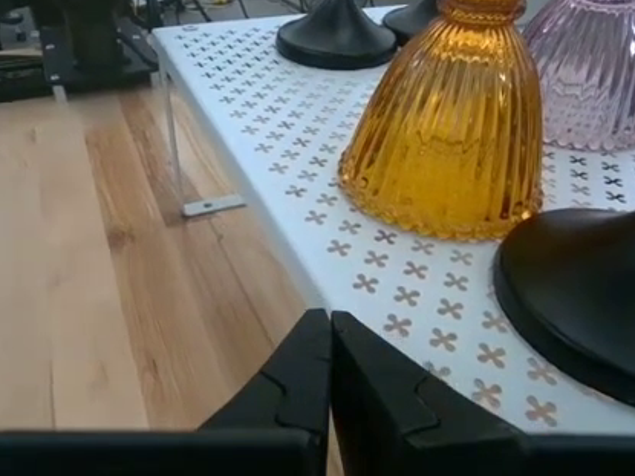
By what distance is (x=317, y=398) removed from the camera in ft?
0.220

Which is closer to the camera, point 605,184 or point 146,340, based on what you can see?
point 605,184

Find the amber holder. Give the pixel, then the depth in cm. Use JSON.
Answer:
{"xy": [458, 121], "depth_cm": 14.7}

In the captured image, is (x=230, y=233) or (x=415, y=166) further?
(x=230, y=233)

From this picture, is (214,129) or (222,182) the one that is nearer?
(214,129)

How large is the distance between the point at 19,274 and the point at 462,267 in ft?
0.980

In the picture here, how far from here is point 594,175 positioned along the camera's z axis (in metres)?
0.190

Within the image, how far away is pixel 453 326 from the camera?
12.4 cm

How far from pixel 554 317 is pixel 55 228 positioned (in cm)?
34.9

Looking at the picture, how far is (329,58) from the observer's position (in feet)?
0.846

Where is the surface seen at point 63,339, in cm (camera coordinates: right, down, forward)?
(-14.9, 5.9, 28.0)

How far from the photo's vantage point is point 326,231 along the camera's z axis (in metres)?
0.150

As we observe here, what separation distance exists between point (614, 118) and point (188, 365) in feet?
0.761

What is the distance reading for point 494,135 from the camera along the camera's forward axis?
14.6 centimetres

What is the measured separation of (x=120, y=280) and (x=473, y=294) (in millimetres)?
255

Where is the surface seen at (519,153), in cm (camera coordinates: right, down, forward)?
(5.8, -2.4, 15.0)

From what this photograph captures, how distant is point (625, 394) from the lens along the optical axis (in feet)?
0.355

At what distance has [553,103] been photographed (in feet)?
0.667
